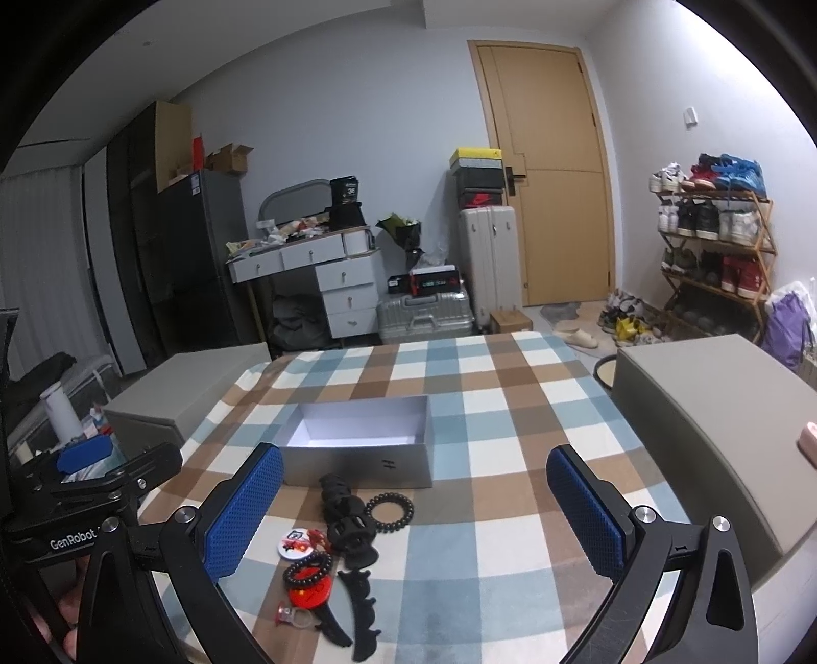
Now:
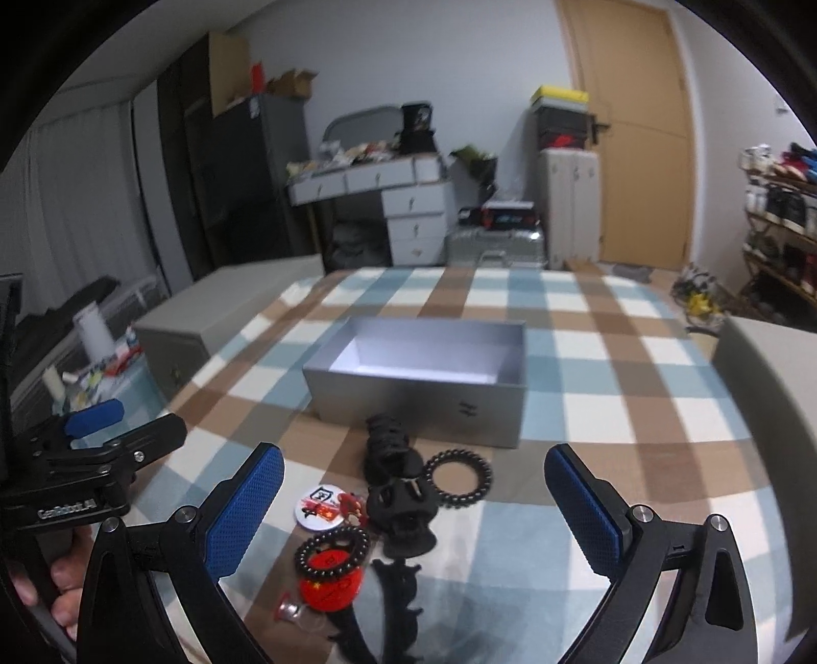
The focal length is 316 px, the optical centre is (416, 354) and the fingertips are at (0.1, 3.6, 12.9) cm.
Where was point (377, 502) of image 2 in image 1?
[334, 533]
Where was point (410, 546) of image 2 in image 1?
[361, 559]
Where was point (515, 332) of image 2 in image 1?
[423, 404]
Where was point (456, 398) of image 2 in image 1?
[380, 457]
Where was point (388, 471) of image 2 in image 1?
[339, 513]
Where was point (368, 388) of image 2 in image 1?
[319, 457]
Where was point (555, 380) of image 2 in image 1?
[463, 432]
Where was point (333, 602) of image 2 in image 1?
[314, 601]
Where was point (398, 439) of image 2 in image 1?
[344, 490]
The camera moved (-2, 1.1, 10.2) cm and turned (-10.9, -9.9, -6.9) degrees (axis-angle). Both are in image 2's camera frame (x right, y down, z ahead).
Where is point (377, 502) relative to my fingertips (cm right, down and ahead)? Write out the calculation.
In image 1: (334, 533)
Lens distortion: too large to triangulate
Estimated depth ≈ 18.4 cm
Right of the camera ≈ -2.5 cm
Down from the camera ≈ 9.4 cm
From the fingertips = (right, down, depth) - fingertips = (-2.5, 9.4, 18.4) - (0.1, 3.6, 12.9) = (-2.6, 5.8, 5.5) cm
Would the fingertips close on that exact spot? no
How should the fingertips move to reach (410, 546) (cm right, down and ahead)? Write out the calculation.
In image 1: (361, 559)
Lens distortion: too large to triangulate
Estimated depth ≈ 17.0 cm
Right of the camera ≈ -0.4 cm
Down from the camera ≈ 11.9 cm
From the fingertips = (right, down, depth) - fingertips = (-0.4, 11.9, 17.0) - (0.1, 3.6, 12.9) = (-0.5, 8.3, 4.1) cm
Would the fingertips close on that exact spot? no
